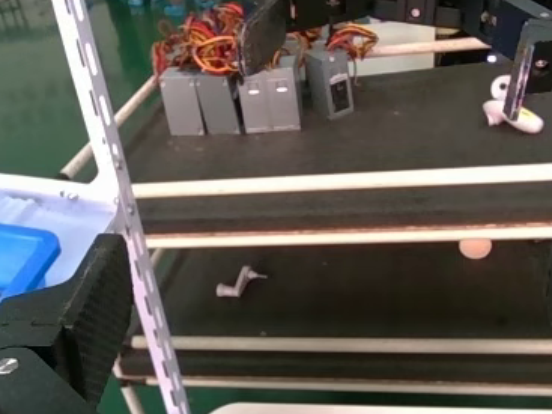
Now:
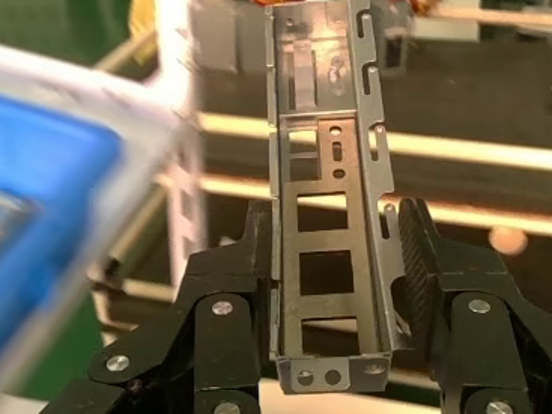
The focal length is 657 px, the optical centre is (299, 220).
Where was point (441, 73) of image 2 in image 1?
[381, 109]
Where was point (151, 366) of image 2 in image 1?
on the gripper
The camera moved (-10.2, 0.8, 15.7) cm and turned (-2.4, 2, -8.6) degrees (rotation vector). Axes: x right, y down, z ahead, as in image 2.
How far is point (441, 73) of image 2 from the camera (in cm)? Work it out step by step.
Match in image 1: (381, 109)
Lens distortion: small
Corrected for the turn = (381, 109) rotated by (2.4, -2, 8.6) degrees = (376, 93)
Disparity in x = 376 − 441 = -65 px
Pixels from centre = 376 − 299 = 77 px
Depth = (focal length × move right − pixels from centre × move ahead) / disparity = (657 × (-10.2) − 77 × 15.7) / (-65) = (-6701.4 − 1208.9) / (-65) = -7910.3 / (-65) = 121.7 cm
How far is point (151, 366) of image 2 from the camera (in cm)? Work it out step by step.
Match in image 1: it moves with the camera, so can't triangulate
Depth by eye ≈ 10.7 cm
